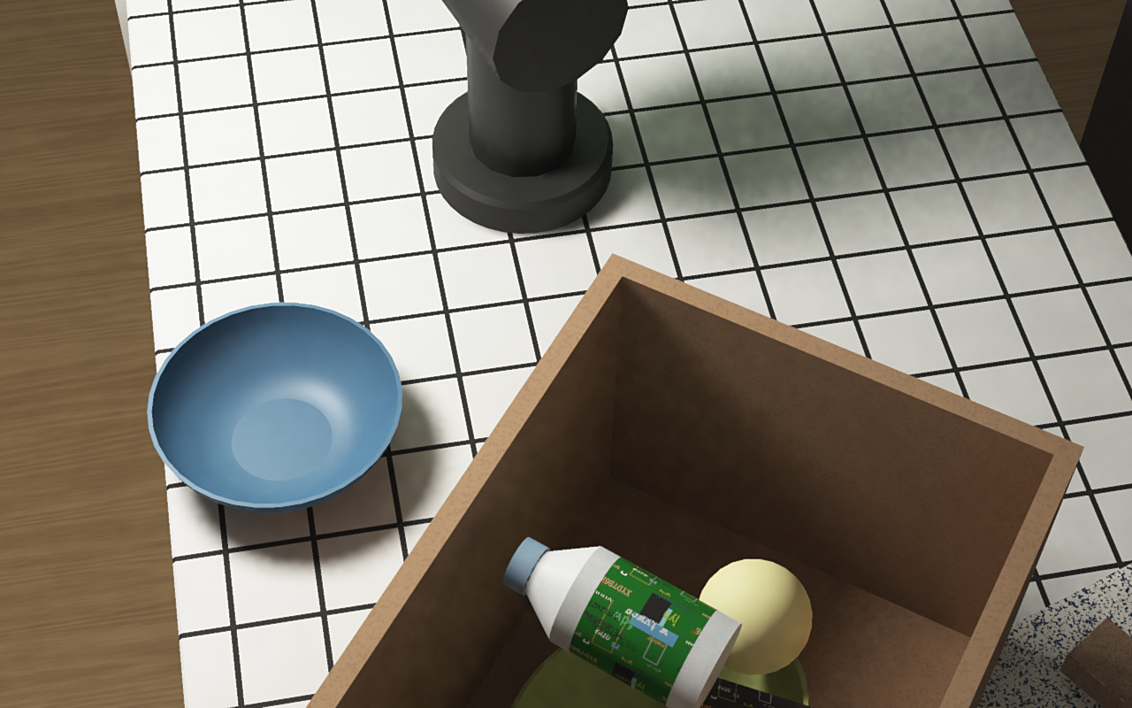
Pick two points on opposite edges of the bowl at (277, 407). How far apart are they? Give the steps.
Actual size ≈ 17.1 cm
Edges: (148, 407), (401, 407)
Size in the image = 401 − 148 = 253 px
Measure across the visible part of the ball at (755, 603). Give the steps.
Actual size ≈ 6.4 cm
Edges: (740, 561), (779, 668)
Size in the image = √((779 − 740)² + (668 − 561)²) = 114 px
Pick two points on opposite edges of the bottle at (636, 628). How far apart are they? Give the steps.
Actual size ≈ 13.1 cm
Edges: (511, 559), (719, 673)
Size in the image = √((719 − 511)² + (673 − 559)²) = 237 px
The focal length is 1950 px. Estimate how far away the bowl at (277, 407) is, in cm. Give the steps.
Distance = focal length × actual size / size in the image = 1950 × 17.1 / 253 = 131.8 cm
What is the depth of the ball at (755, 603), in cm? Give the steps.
Distance = focal length × actual size / size in the image = 1950 × 6.4 / 114 = 109.5 cm
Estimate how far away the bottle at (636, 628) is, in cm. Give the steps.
Distance = focal length × actual size / size in the image = 1950 × 13.1 / 237 = 107.8 cm
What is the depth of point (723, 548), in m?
1.314
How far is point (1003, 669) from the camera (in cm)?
126.6
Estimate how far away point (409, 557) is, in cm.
105.3
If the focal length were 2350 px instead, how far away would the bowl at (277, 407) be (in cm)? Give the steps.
Distance = focal length × actual size / size in the image = 2350 × 17.1 / 253 = 158.8 cm
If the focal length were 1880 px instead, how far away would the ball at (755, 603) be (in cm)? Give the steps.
Distance = focal length × actual size / size in the image = 1880 × 6.4 / 114 = 105.5 cm
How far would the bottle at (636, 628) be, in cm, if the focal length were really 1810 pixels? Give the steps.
Distance = focal length × actual size / size in the image = 1810 × 13.1 / 237 = 100.0 cm
